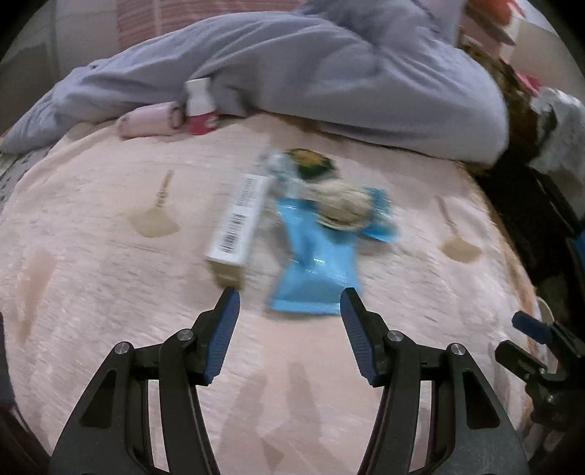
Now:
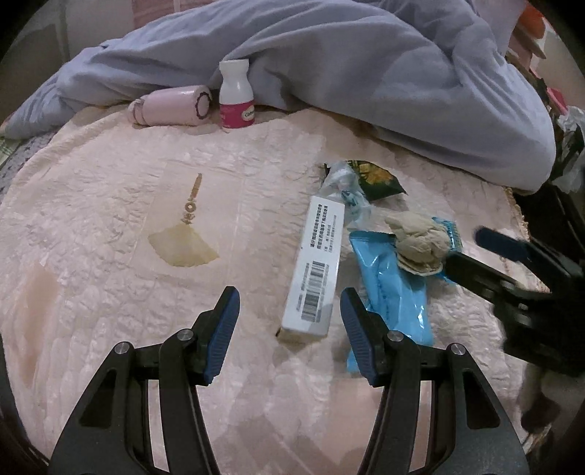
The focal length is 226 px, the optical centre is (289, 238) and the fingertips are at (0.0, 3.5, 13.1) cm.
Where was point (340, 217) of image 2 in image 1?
[263, 186]
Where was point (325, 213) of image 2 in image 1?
[253, 183]
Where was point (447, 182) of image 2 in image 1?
[386, 160]
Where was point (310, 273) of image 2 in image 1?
[232, 221]
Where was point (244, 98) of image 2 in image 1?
[207, 109]
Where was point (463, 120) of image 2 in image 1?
[386, 101]
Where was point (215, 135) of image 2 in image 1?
[184, 141]
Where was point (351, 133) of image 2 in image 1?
[297, 129]
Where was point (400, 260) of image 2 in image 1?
[323, 219]
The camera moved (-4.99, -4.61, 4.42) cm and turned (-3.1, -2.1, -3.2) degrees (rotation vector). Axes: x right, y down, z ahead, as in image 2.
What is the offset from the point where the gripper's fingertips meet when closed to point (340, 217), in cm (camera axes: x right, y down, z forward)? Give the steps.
Match in image 1: (263, 186)
Lens distortion: small
With the camera's turn undone = (263, 186) rotated by (3.1, 2.1, 3.2) degrees = (274, 172)
Disparity in x = 274 − 340 = -66 px
Pixels from centre = 274 − 289 = -15 px
Depth = (focal length × move right − pixels from centre × move ahead) / disparity = (226 × (-4.99) − (-15) × 4.42) / (-66) = (-1127.74 − (-66.3)) / (-66) = -1061.44 / (-66) = 16.1 cm
Right of the camera = (x − centre x) × depth / focal length = (340 − 289) × 16.1 / 226 = 3.6 cm
Down from the camera = (y − centre y) × depth / focal length = (217 − 238) × 16.1 / 226 = -1.5 cm
From the fingertips = (right, down, depth) − fingertips = (3.6, -1.5, 16.1) − (0.0, 3.5, 13.1) = (3.6, -5.0, 3.0) cm
Would closing now pinch that exact spot? no
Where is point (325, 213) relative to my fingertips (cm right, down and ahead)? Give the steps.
Match in image 1: (253, 183)
Lens distortion: small
With the camera's turn undone = (253, 183) rotated by (3.1, 2.1, 3.2) degrees = (264, 168)
Disparity in x = 264 − 325 = -61 px
Pixels from centre = 264 − 289 = -25 px
Depth = (focal length × move right − pixels from centre × move ahead) / disparity = (226 × (-4.99) − (-25) × 4.42) / (-61) = (-1127.74 − (-110.5)) / (-61) = -1017.24 / (-61) = 16.7 cm
Right of the camera = (x − centre x) × depth / focal length = (325 − 289) × 16.7 / 226 = 2.7 cm
Down from the camera = (y − centre y) × depth / focal length = (213 − 238) × 16.7 / 226 = -1.8 cm
From the fingertips = (right, down, depth) − fingertips = (2.7, -1.8, 16.7) − (0.0, 3.5, 13.1) = (2.7, -5.3, 3.6) cm
Would closing now pinch that exact spot? no
